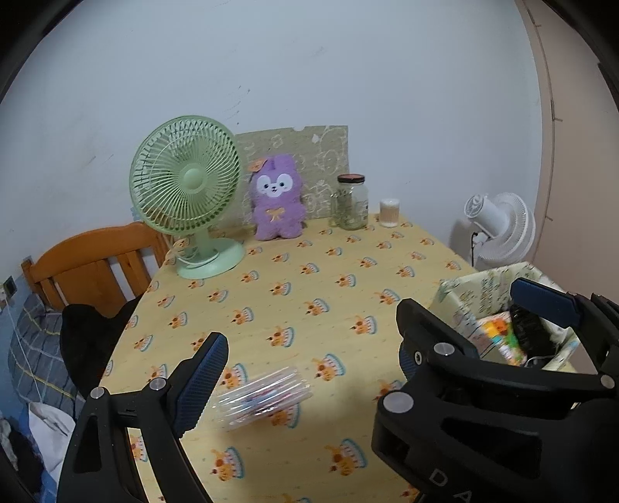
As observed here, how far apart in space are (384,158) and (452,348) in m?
0.711

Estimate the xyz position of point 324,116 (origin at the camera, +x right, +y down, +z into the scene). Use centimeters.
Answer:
(3.4, -42.5, 55.9)

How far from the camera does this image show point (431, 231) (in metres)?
0.806

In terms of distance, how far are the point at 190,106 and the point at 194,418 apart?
699mm

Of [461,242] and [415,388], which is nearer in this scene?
[415,388]

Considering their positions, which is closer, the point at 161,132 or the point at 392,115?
the point at 161,132

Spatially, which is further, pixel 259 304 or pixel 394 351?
pixel 259 304

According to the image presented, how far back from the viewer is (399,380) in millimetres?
245

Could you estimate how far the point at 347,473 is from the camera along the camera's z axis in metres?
0.159

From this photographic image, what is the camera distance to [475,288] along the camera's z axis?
24.3 cm

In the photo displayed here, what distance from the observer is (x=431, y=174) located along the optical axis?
69.2 centimetres

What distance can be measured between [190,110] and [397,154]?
2.042 feet

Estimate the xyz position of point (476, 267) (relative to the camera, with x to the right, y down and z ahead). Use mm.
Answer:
(598, -12, 723)

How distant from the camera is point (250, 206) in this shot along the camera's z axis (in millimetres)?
656

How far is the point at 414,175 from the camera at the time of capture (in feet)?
2.249

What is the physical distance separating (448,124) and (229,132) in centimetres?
70.8

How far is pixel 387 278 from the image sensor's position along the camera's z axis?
41.9 centimetres

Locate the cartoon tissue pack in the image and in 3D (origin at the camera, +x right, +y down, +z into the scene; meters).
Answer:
(499, 336), at (0.206, 0.072, 0.195)
